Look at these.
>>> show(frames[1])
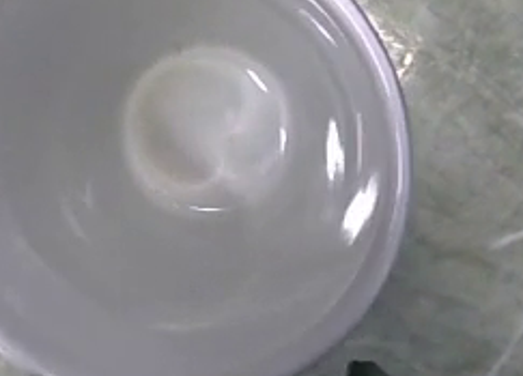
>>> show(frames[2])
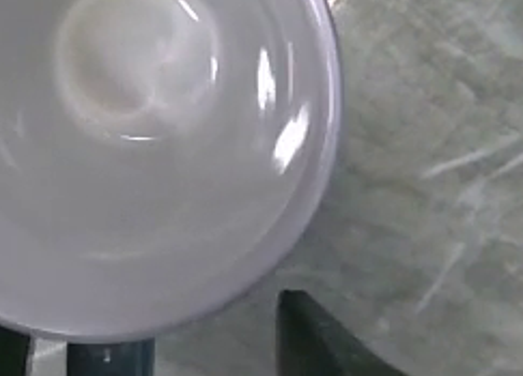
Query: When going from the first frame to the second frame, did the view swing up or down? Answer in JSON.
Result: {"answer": "down"}
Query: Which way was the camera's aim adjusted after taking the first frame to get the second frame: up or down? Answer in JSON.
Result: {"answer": "down"}
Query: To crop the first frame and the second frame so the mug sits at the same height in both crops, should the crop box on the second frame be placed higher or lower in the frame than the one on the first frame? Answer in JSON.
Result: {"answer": "higher"}
